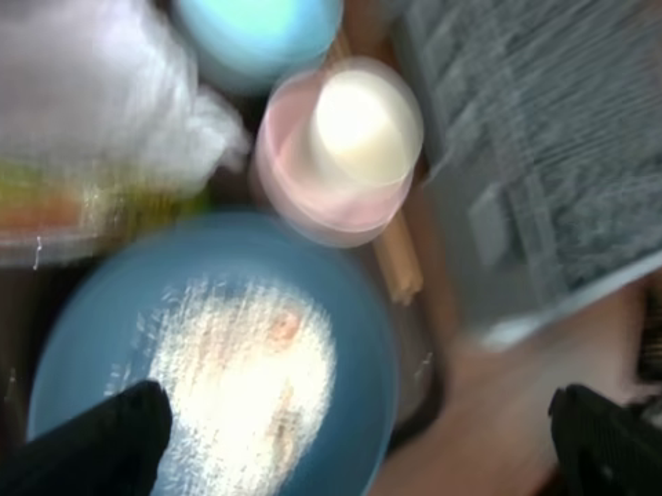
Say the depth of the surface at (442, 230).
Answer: 40.9 centimeters
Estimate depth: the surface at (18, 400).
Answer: 23.8 centimeters
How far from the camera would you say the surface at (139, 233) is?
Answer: 27.5 centimeters
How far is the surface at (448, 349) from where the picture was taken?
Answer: 38.9 centimeters
